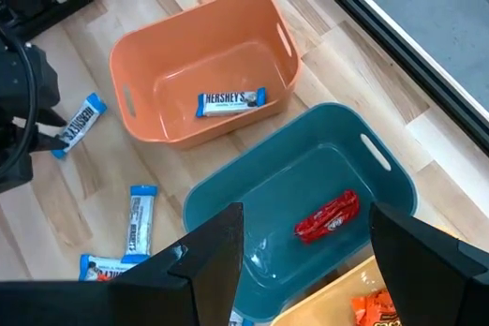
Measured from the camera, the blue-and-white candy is 39.6 cm away.
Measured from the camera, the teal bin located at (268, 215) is 36.3 cm away.
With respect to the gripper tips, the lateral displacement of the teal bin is 3.3 cm to the left.
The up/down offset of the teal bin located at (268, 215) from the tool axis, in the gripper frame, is 12.6 cm down.
